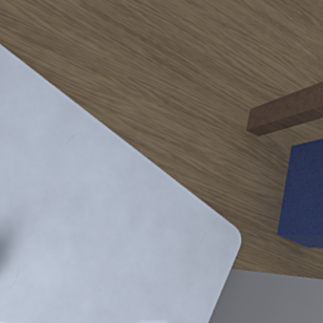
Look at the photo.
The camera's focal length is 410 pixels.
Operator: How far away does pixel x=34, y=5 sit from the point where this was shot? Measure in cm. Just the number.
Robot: 134.3
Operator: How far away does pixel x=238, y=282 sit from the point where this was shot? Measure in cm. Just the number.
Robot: 77.4
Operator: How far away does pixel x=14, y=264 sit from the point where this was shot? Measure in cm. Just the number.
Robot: 35.7
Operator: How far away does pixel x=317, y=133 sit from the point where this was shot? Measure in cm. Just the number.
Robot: 196.2
